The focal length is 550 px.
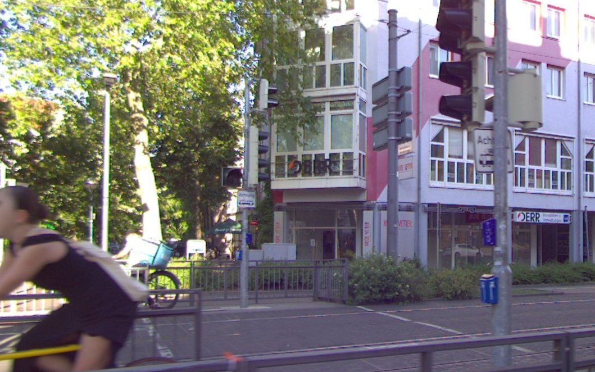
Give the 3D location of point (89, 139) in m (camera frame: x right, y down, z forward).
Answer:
(-11.07, -2.36, 32.56)

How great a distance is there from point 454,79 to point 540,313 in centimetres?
660

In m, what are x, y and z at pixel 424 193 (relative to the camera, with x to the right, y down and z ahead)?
(5.13, 0.25, 21.84)

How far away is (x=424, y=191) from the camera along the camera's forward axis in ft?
71.6

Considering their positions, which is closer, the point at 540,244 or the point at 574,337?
the point at 574,337

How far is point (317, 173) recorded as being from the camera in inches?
832

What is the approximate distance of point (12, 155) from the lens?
26.0m

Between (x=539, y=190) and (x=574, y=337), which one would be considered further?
(x=539, y=190)

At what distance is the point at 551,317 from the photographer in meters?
8.87

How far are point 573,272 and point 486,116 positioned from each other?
7302 mm

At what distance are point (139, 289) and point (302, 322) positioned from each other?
241 inches

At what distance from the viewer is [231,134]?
41649mm

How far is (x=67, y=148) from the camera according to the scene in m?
29.7

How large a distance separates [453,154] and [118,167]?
18.2m

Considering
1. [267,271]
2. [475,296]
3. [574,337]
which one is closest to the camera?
[574,337]

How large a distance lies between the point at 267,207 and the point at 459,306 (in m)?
13.5

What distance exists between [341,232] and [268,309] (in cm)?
2580

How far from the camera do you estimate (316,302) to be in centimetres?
1126

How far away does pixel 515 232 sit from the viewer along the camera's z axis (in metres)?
27.8

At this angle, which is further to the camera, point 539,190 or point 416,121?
point 539,190

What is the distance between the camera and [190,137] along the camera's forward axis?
40.5m

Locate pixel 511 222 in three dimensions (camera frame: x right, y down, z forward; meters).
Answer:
(11.36, 1.83, 28.01)

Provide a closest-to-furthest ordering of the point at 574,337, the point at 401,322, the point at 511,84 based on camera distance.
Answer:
the point at 511,84
the point at 574,337
the point at 401,322
